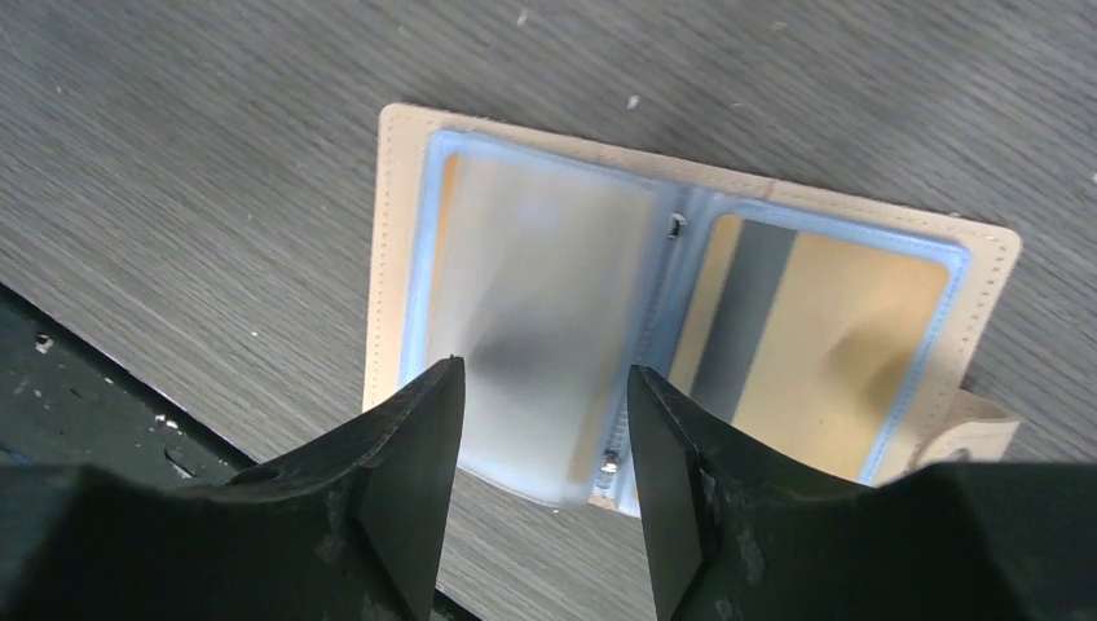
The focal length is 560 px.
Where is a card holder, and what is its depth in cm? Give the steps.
Pixel: (595, 268)
Opposite edges: (408, 295), (905, 408)
Apparent size = sqrt((905 - 408)**2 + (408 - 295)**2) = 510 px
Real size ~ 13.6 cm
Depth = focal length * real size / apparent size = 560 * 13.6 / 510 = 14.9 cm
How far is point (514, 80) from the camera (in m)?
0.14
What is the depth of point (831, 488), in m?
0.07
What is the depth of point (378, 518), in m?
0.08
